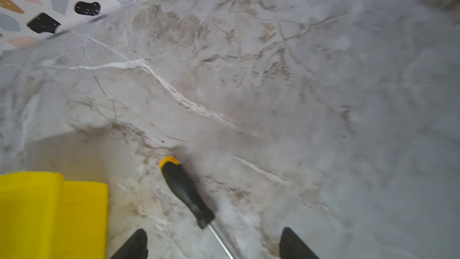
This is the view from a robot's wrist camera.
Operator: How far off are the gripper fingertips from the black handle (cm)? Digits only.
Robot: 10.4
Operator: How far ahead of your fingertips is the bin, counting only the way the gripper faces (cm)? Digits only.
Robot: 10.8
